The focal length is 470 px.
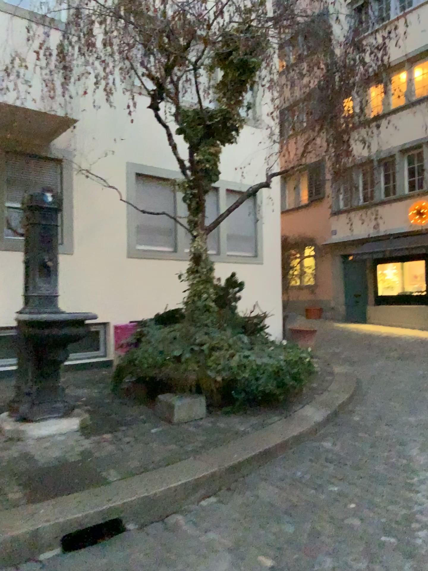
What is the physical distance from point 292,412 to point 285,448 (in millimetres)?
661

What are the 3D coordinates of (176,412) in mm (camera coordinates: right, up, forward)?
(-339, -1221, 4340)

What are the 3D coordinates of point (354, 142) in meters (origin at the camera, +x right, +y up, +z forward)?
(1.27, 1.22, 4.25)

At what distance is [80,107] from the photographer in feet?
13.5

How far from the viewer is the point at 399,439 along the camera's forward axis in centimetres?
411

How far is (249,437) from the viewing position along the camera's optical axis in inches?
153

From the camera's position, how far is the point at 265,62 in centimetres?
359

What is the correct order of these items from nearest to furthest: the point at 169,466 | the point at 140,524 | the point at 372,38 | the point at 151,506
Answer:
the point at 140,524 < the point at 151,506 < the point at 169,466 < the point at 372,38

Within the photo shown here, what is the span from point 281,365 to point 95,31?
339 cm

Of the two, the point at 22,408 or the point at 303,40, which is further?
the point at 22,408

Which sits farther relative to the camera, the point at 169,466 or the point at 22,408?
the point at 22,408

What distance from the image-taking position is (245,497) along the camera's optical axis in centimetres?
311

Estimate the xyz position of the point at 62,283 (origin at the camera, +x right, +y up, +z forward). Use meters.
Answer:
(-1.58, -0.04, 4.98)

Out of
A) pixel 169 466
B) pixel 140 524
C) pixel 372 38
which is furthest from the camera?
pixel 372 38

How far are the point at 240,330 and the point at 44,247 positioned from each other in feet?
6.91

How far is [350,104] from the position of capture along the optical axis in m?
4.17

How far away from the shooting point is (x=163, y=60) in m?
3.41

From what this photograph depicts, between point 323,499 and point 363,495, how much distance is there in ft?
0.91

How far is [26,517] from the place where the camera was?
103 inches

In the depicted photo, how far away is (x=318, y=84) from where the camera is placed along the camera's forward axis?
13.3 ft

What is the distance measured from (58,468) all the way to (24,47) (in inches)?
121

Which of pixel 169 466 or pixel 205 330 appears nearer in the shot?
pixel 169 466

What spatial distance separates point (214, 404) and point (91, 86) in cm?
314
